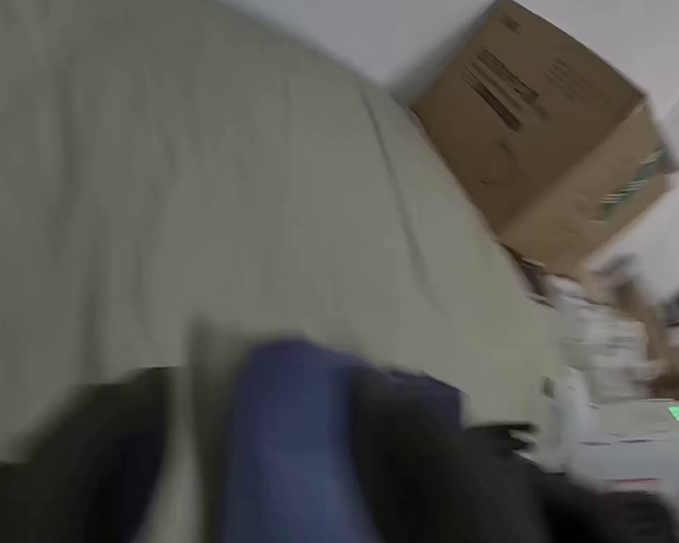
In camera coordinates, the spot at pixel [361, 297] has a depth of 41 centimeters.
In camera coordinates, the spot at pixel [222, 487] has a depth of 20 centimeters.
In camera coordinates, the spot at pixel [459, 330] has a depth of 52 centimeters.
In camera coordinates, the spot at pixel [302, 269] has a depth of 37 centimeters.
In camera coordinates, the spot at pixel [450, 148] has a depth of 110 centimeters.
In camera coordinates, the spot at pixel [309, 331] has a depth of 33 centimeters.
